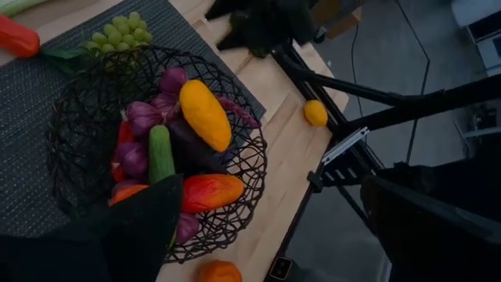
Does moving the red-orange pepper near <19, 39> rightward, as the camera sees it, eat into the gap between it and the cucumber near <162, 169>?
yes

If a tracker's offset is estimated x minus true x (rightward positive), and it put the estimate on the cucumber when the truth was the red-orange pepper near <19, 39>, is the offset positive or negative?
positive

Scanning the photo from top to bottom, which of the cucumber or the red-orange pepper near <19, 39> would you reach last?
the cucumber

